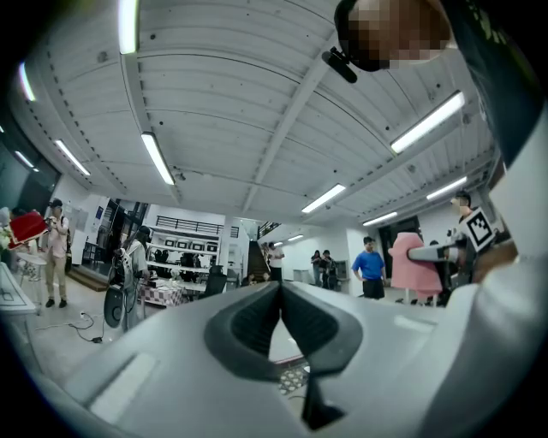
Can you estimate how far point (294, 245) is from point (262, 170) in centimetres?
465 cm.
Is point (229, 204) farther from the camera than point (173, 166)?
Yep.
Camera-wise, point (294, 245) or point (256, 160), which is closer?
Point (256, 160).
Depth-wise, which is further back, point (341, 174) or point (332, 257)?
Point (332, 257).
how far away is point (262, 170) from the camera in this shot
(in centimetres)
205 cm.
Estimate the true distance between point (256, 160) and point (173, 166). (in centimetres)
166 cm.
